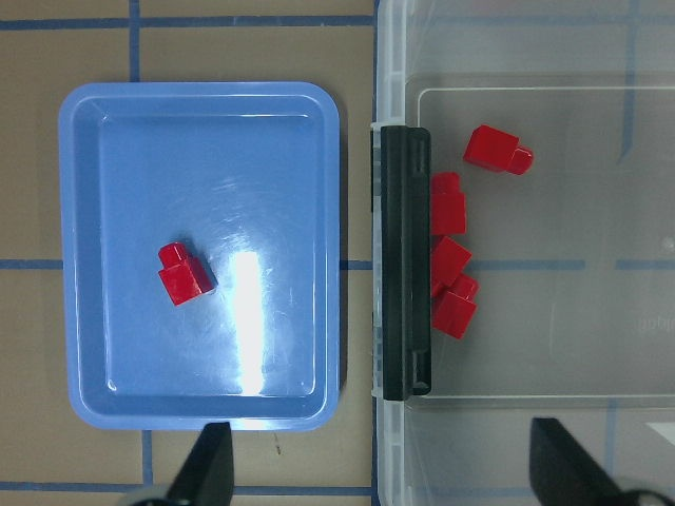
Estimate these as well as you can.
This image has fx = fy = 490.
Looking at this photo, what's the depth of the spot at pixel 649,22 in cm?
around 45.9 centimetres

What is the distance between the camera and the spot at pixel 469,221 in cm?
around 48.8 centimetres

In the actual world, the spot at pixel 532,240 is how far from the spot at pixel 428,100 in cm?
around 17.2 centimetres

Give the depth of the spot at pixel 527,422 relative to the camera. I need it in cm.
around 50.9 centimetres

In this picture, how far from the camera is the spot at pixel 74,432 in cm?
around 52.9 centimetres

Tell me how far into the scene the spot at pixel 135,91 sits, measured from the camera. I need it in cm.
around 46.5 centimetres

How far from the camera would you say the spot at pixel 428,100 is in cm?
around 47.5 centimetres

